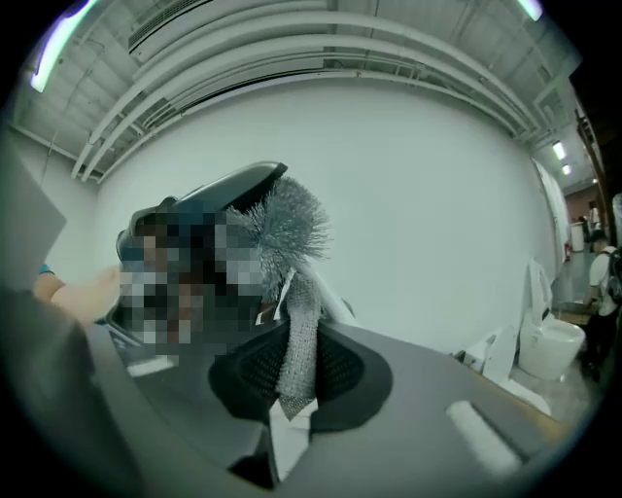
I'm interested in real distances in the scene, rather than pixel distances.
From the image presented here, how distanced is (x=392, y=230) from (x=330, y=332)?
2.197 ft

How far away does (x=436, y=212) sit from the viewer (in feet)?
2.07

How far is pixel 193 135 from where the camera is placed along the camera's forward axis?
740 mm

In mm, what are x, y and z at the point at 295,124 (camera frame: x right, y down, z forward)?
(-77, -699, 711)

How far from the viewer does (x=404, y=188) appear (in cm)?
65.2

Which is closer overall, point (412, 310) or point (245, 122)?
point (412, 310)

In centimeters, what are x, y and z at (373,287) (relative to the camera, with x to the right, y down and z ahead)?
(28.0, 18.3, 59.5)

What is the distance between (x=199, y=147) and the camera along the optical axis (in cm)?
72.6

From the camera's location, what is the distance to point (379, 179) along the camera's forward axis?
2.165ft

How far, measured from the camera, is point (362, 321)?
574 mm

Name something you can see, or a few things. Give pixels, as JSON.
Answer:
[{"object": "grey mesh cloth", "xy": [297, 337]}]

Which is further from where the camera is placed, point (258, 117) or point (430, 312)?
point (258, 117)

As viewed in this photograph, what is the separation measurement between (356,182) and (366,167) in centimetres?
11.3

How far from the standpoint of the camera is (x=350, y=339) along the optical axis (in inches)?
2.79

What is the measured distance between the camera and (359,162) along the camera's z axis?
0.67 meters

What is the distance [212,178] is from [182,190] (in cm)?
23.5

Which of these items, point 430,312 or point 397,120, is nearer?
point 430,312

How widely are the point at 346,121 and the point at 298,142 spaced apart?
33.5cm
